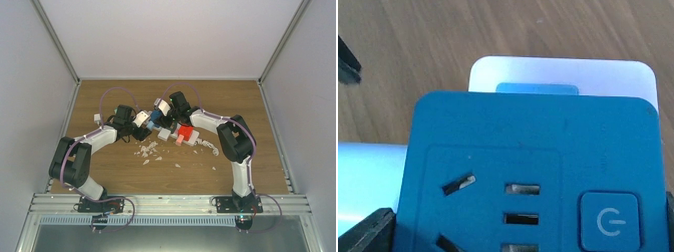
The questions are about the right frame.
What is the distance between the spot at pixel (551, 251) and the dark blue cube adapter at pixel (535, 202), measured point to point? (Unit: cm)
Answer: Close to 1.0 centimeters.
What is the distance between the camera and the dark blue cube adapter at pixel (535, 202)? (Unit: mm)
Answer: It's roughly 86 millimeters from the lens.
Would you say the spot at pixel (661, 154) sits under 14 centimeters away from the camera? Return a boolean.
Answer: true
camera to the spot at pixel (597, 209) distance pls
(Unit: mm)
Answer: 84 millimeters or so.
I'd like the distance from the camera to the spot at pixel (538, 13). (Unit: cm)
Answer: Approximately 20.8 centimeters.
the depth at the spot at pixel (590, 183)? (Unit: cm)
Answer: 8.7 centimeters.
